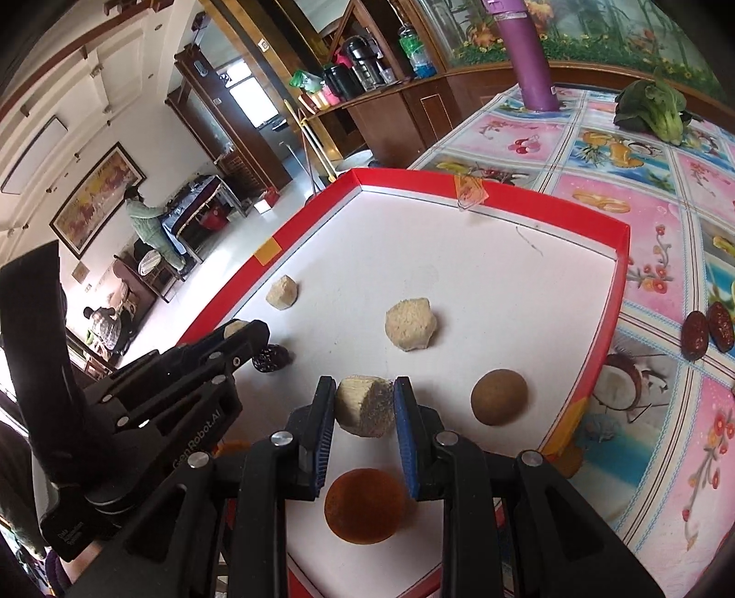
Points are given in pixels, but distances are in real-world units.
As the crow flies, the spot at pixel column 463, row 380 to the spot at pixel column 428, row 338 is 2.8 centimeters.
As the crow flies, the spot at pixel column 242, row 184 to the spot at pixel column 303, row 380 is 436.0 centimeters.
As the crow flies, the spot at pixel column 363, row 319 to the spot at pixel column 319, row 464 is 11.4 centimeters.
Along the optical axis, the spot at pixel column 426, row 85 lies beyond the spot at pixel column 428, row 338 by 86.7 centimeters.
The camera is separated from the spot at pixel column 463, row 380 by 13.0 centimeters.
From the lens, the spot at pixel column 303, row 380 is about 17.0 centimeters away.
